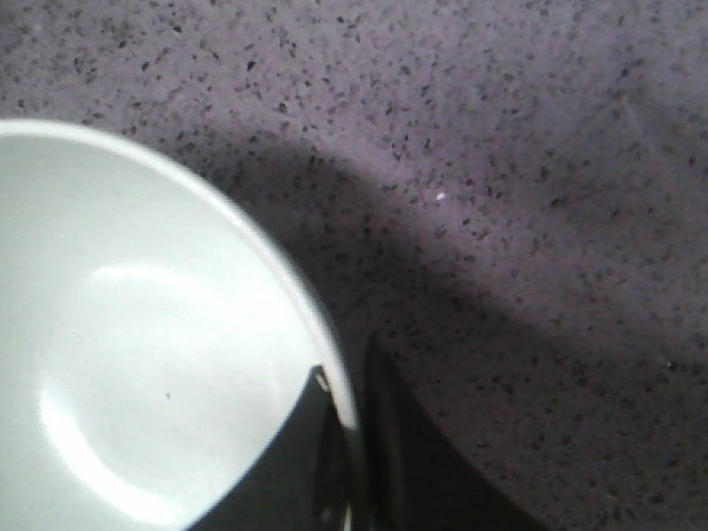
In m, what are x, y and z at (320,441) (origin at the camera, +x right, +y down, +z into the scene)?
(-0.005, 0.026, 0.085)

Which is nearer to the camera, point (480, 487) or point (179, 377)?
point (480, 487)

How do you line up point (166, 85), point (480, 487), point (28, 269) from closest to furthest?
point (480, 487) < point (28, 269) < point (166, 85)

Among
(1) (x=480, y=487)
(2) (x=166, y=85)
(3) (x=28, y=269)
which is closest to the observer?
(1) (x=480, y=487)

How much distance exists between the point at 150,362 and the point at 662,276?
13.6 cm

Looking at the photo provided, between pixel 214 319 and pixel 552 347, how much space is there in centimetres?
8.9

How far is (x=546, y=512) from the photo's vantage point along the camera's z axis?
0.150 metres

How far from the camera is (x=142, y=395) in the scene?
0.159 m

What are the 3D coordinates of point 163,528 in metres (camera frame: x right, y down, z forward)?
(-0.050, 0.069, 0.156)

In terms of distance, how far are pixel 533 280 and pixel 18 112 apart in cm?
16.2

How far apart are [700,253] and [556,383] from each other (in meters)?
0.048

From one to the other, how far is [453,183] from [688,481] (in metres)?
0.094

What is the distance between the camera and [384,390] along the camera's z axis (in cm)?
10.0

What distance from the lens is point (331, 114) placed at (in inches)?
6.45

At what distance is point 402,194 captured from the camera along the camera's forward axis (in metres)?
0.159

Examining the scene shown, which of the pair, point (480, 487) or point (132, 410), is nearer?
point (480, 487)

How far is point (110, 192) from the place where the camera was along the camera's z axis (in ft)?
0.433

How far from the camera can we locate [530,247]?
15.4 centimetres

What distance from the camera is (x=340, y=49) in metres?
0.164

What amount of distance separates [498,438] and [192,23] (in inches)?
5.77

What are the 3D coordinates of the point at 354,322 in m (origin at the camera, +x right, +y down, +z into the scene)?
(0.000, 0.016, 0.161)

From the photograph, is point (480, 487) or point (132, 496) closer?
point (480, 487)

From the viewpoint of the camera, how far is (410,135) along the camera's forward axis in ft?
0.524
